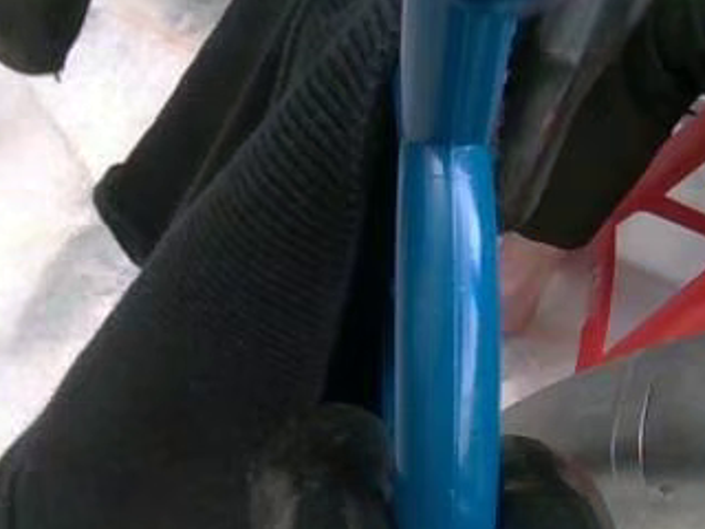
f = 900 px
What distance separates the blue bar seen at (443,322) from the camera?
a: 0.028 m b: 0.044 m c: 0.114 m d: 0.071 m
d
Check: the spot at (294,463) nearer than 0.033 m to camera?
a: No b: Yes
a
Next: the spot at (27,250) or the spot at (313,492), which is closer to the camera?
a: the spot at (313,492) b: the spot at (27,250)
a
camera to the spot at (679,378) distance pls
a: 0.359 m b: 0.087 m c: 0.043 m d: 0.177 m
a
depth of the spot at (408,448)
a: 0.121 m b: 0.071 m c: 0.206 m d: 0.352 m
b
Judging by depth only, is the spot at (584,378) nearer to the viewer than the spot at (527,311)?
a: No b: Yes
b
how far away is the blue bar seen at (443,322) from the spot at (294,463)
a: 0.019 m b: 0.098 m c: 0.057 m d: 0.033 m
a
